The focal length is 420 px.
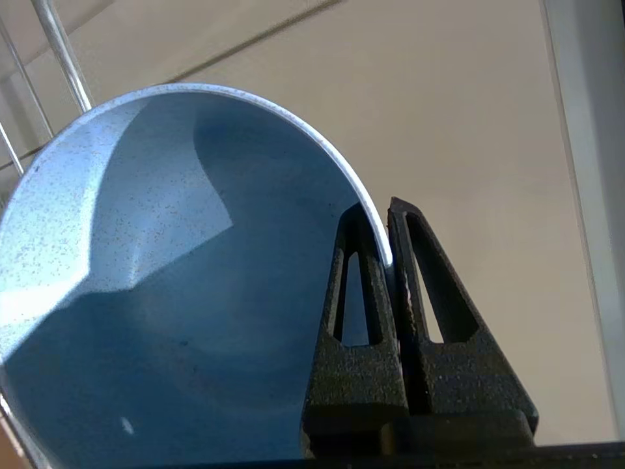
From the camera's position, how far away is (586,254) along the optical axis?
0.212 meters

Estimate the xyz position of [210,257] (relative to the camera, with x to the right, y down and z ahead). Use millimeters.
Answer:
(-41, 9, 173)

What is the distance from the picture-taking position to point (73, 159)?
140 mm

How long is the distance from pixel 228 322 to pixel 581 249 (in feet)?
0.593

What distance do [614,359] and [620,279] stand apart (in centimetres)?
5.1

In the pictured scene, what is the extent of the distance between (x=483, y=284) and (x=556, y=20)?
0.143m

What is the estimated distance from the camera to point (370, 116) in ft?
0.804

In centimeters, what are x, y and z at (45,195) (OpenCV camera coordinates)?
(-8.6, -1.2, 14.4)

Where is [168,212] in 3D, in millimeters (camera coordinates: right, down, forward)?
(-55, -8, 167)

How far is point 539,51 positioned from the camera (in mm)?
191

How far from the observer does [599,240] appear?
0.206 meters

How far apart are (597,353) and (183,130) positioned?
0.241 metres

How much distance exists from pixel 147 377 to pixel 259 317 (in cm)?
4.6

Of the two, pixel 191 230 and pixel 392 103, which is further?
pixel 392 103

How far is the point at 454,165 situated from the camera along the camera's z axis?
232 mm

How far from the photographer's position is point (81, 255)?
16.1 centimetres

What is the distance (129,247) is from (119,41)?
8.00 inches

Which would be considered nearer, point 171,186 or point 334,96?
point 171,186

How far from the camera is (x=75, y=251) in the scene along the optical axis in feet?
0.524

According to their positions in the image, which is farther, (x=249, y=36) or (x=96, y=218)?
(x=249, y=36)

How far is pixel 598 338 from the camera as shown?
22.4cm
